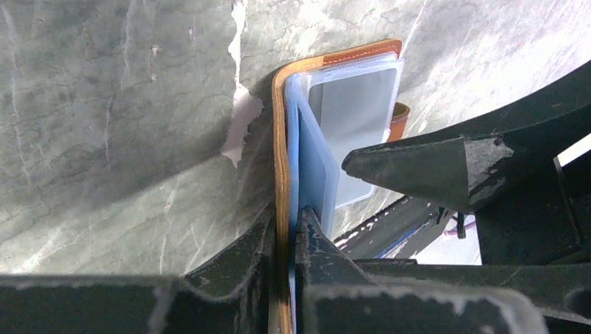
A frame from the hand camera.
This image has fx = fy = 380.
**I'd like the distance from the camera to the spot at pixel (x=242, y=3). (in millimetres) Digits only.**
135

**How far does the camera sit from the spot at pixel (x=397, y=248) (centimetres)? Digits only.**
39.5

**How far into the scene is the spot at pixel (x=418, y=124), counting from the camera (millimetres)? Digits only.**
287

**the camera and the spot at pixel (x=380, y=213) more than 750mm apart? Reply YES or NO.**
NO.

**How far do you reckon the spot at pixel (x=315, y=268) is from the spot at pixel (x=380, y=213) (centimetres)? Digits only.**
25.0

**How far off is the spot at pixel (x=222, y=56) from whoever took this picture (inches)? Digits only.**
5.5

